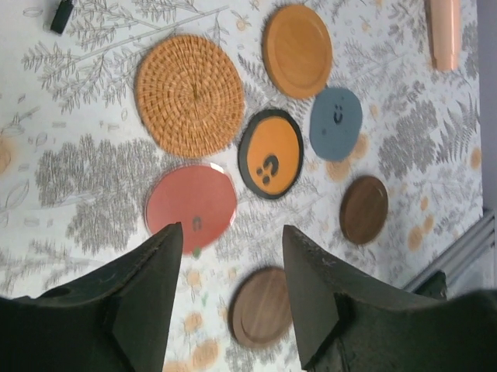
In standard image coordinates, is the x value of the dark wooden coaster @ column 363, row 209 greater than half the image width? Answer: yes
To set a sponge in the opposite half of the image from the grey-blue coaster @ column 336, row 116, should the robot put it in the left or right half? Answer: left
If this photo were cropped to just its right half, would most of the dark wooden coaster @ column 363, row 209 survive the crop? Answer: yes
